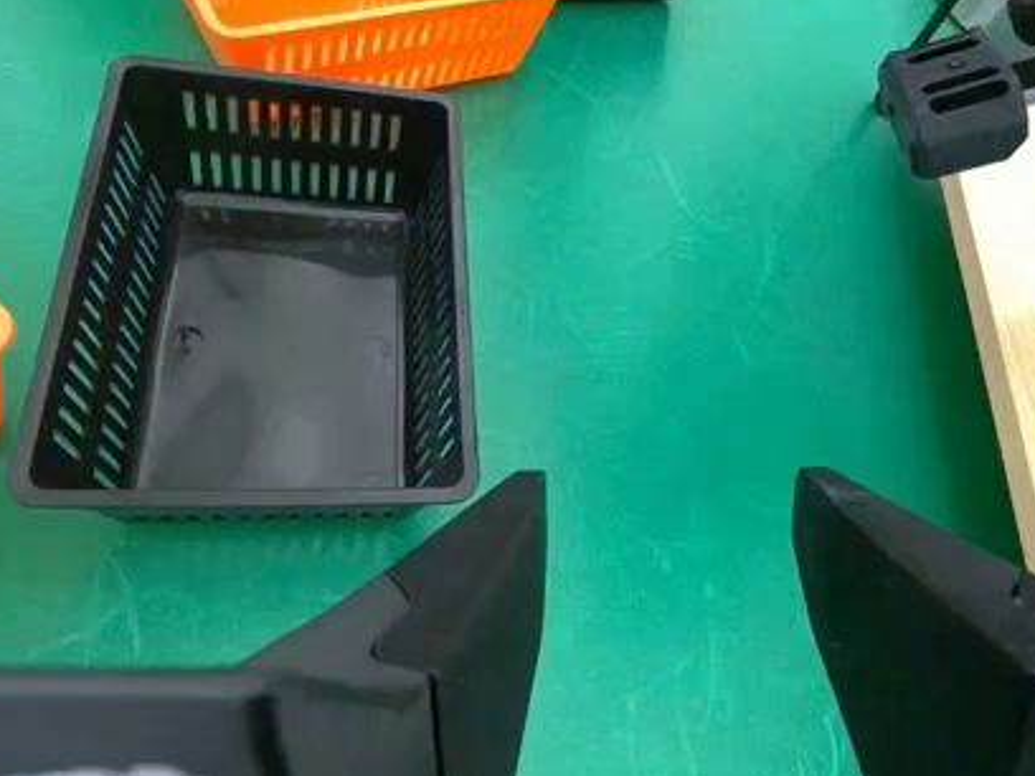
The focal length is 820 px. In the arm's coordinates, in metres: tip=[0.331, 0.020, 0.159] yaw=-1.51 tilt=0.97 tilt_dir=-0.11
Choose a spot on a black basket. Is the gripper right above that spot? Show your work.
Black basket: at (257, 292)
Spot straight below the gripper: (487, 723)
Error right in the image ≈ -0.093 m
Error up in the image ≈ 0.136 m
Image right, in the arm's axes = (cos(yaw), sin(yaw)) = (cos(-1.51), sin(-1.51)) = (0.061, -0.998)
Image up, in the arm's axes = (-sin(yaw), cos(yaw)) = (0.998, 0.061)
Move = error right × image right + error up × image up = -0.093 × (0.061, -0.998) + 0.136 × (0.998, 0.061) = (0.130, 0.101) m
Target = tip + move = (0.331, 0.020) + (0.130, 0.101) = (0.461, 0.121) m
Length of the move = √(0.130² + 0.101²) = 0.165 m
Lined up (within 0.02 m)? 0.165 ≥ 0.02, so no
